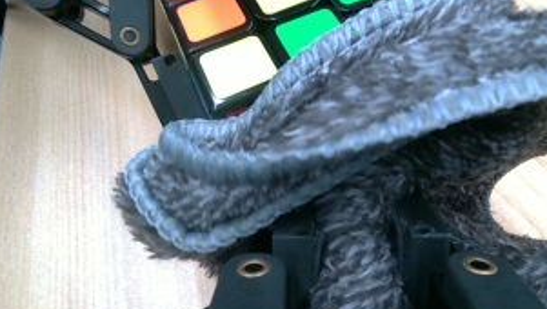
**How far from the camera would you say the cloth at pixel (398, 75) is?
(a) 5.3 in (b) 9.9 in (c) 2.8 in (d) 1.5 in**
(c)

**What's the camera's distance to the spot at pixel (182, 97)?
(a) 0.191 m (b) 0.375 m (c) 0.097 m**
(c)

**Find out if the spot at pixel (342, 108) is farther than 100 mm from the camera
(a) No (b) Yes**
(a)

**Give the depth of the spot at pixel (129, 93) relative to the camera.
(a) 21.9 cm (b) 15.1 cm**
(a)

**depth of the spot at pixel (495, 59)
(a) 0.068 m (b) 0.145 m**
(a)

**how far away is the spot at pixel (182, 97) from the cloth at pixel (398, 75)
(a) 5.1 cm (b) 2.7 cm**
(a)

